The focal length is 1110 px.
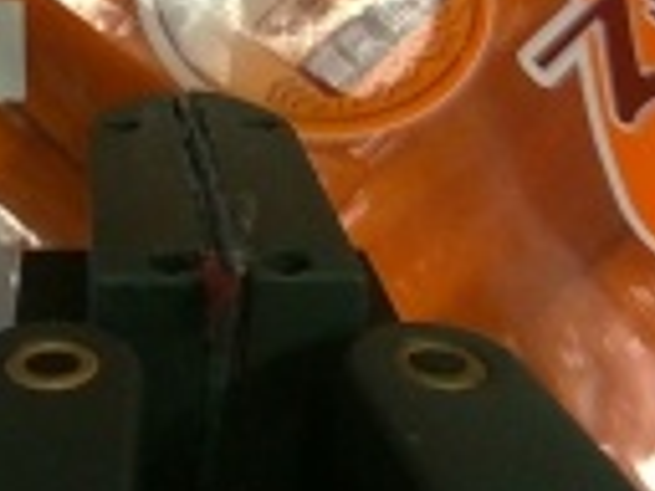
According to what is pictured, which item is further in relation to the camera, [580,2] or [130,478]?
[580,2]

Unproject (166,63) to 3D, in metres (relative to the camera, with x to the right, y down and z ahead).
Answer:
(-0.014, -0.016, 0.098)

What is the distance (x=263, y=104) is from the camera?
100mm

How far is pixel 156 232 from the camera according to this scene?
0.262 ft

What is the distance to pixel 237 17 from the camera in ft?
0.33

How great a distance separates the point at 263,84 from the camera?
0.329ft

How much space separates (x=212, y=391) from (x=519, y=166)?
0.136 feet

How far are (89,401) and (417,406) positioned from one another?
2.0 cm

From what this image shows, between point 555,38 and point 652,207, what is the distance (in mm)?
18

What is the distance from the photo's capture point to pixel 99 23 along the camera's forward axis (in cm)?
9.6

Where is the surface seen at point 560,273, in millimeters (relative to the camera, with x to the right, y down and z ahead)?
(19, 2, 104)

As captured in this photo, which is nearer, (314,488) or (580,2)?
(314,488)

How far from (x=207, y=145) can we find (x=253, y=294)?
19 millimetres

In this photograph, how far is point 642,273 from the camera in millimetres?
105

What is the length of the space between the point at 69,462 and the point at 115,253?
0.062ft

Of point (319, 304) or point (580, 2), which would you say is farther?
point (580, 2)

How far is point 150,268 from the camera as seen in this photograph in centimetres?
7.6

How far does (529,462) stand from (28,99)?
56 mm

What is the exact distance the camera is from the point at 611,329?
102 mm

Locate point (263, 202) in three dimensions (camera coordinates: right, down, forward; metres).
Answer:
(-0.005, -0.003, 0.084)

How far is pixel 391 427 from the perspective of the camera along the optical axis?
0.226ft
